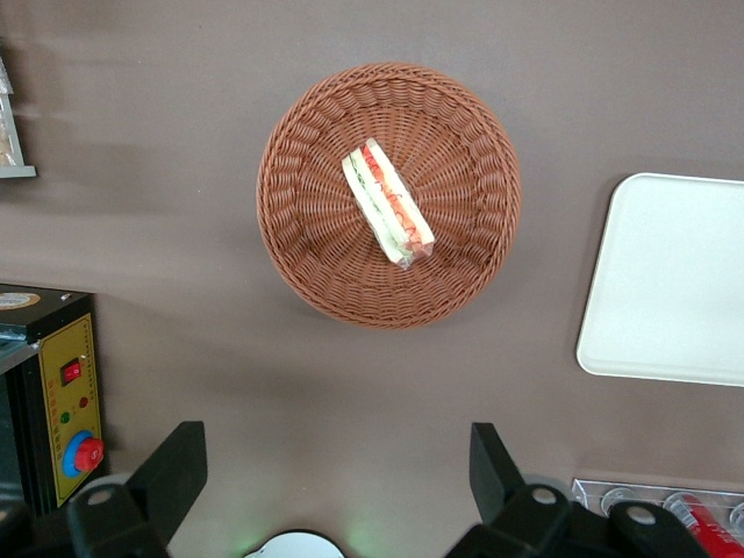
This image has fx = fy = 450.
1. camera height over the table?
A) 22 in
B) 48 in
A
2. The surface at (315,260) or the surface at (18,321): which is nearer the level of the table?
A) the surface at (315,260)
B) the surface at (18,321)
A
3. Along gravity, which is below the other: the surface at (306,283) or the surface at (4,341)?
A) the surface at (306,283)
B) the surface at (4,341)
A
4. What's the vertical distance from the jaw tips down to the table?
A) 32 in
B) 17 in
B
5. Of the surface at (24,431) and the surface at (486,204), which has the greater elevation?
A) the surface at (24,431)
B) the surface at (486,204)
A
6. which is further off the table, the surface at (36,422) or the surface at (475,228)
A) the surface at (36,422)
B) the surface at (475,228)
A
